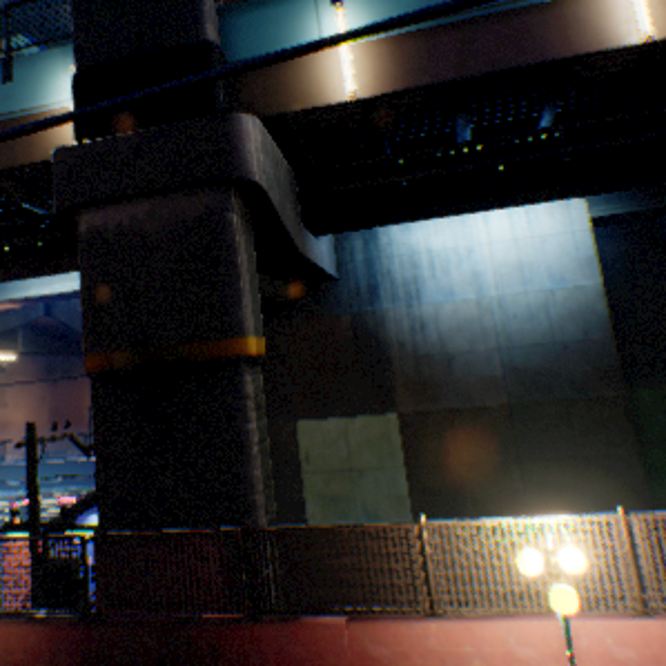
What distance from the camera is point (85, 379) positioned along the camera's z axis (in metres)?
58.0

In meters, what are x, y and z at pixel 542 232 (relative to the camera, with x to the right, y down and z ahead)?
(5.84, -3.05, 21.34)

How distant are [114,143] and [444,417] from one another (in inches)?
499

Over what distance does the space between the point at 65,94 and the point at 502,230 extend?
42.8 feet

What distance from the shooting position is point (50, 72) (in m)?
14.2

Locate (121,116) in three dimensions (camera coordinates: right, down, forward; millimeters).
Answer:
(-4166, -4274, 13122)

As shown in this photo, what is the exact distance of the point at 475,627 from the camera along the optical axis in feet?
34.4

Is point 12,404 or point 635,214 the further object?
point 12,404

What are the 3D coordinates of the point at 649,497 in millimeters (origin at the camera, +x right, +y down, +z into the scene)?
(8730, 4369, 22989)

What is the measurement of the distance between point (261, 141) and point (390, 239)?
29.8 ft

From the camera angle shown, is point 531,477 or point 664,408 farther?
point 664,408

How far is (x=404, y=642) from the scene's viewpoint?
10.6 metres

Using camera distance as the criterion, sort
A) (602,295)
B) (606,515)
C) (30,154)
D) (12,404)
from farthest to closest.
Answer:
(12,404), (602,295), (30,154), (606,515)

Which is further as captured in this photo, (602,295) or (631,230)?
(631,230)

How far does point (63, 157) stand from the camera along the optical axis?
13.2 metres

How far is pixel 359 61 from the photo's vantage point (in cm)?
1325

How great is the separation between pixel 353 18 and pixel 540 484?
1371cm

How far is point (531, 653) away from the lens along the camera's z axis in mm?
10392

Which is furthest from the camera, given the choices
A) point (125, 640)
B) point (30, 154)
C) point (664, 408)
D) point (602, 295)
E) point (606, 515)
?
point (664, 408)

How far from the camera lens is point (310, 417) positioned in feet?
72.8

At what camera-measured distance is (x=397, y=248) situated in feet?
71.9

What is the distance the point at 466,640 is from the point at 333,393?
470 inches

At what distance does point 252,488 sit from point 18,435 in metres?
52.7
